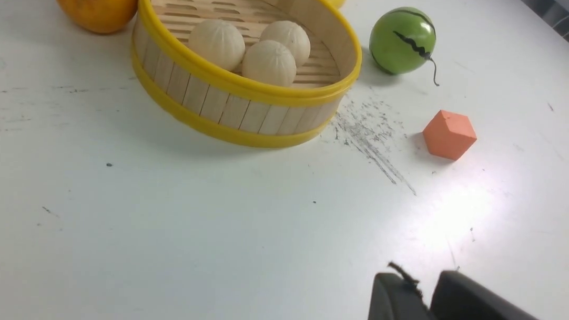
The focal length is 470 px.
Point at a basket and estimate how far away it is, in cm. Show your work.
Position in the image: (252, 113)
Edge pixels: (134, 70), (358, 70)
Span in pixels = 358 - 134 = 224 px
True span: about 21.4 cm
Depth = focal length * true span / span in pixels = 470 * 21.4 / 224 = 44.9 cm
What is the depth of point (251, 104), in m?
0.41
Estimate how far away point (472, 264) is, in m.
0.44
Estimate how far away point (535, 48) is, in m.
0.80
